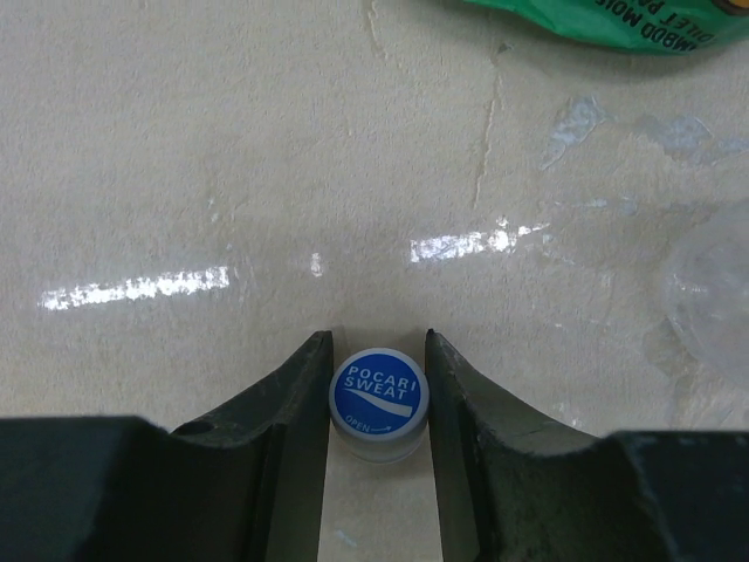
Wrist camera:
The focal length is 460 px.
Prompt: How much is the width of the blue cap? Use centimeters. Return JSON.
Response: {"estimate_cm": 3}

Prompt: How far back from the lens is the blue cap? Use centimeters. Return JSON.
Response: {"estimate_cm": 13}

